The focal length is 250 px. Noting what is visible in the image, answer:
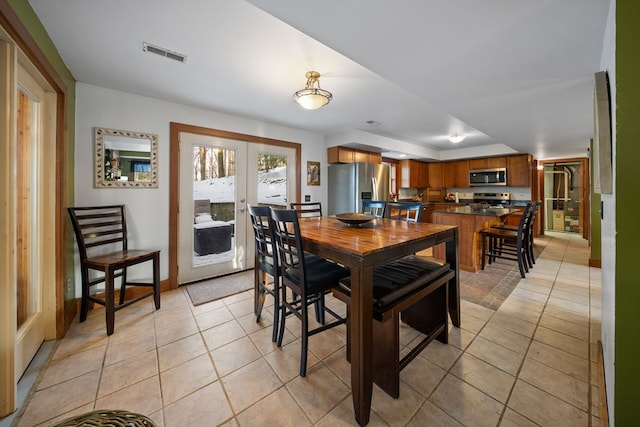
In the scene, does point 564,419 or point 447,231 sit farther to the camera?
point 447,231

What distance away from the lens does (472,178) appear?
5.97m

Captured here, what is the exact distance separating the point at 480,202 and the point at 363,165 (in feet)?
12.5

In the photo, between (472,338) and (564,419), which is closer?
(564,419)

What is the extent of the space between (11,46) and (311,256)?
208cm

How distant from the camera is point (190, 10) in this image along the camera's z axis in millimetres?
1437

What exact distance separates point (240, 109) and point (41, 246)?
2.27 m

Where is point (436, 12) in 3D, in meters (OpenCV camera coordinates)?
(0.59, -1.02, 1.25)

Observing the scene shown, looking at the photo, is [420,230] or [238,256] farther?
[238,256]

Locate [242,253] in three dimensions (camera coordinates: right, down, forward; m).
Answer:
(-1.10, 0.57, 3.50)

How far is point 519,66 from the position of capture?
180 cm

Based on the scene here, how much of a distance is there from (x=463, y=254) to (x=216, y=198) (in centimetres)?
348

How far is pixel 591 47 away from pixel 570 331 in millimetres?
2020

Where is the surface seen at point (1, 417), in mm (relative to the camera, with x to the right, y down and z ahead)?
(-1587, 1016, 1225)

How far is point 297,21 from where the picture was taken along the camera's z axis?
4.29ft

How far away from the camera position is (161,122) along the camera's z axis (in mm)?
2795

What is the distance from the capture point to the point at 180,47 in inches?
70.9

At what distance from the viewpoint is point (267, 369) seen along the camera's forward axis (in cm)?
156

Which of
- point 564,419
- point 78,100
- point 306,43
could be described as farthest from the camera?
point 78,100

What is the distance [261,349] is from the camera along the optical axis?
1.76m

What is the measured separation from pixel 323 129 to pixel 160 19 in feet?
8.94

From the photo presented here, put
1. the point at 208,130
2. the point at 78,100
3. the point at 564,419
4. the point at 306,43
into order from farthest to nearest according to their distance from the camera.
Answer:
the point at 208,130 > the point at 78,100 > the point at 306,43 > the point at 564,419

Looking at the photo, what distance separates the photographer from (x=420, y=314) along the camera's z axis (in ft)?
6.25
